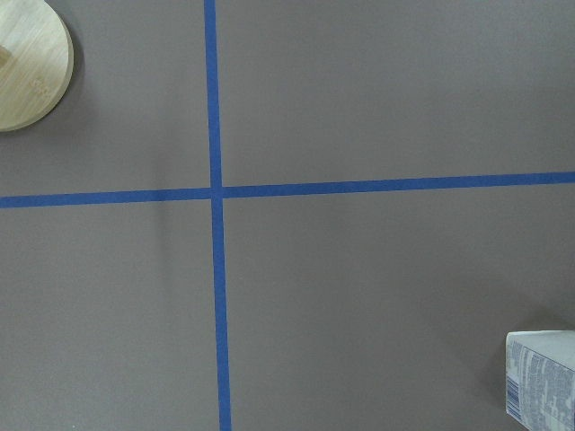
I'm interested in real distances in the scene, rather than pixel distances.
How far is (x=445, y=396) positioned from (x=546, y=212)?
0.186m

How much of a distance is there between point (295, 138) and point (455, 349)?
233mm

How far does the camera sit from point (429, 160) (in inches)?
14.56

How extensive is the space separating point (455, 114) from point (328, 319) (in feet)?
0.701

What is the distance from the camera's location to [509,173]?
371 millimetres

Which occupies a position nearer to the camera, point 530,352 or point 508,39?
point 530,352

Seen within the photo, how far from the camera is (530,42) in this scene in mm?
374

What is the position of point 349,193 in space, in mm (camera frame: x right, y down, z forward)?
(55, -22, 368)

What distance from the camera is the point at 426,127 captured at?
0.370m

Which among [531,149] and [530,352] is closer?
[530,352]

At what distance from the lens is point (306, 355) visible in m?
0.364

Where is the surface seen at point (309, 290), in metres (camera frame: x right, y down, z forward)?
(0.019, 0.063, 0.366)

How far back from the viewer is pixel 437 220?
0.369m

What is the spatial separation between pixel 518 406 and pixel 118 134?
40.9 cm

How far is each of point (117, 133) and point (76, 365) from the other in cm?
20.4

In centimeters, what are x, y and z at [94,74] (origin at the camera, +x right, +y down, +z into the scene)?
(-17.0, -12.7, 36.7)

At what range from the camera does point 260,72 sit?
369 millimetres

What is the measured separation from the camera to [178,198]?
36.6 centimetres

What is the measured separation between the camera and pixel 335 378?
1.196 ft

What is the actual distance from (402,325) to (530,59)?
0.866 ft

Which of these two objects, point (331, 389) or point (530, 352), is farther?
point (331, 389)
